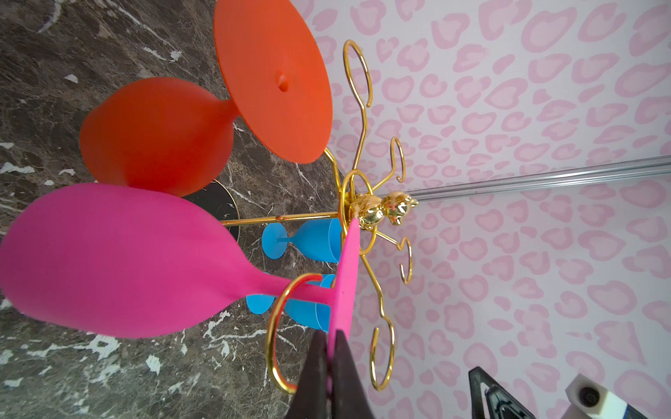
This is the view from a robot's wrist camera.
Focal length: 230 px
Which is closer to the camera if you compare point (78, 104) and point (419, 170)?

point (78, 104)

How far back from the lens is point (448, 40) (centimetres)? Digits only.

45.7

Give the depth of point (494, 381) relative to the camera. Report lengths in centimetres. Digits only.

25.2

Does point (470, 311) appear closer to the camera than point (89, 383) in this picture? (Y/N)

N

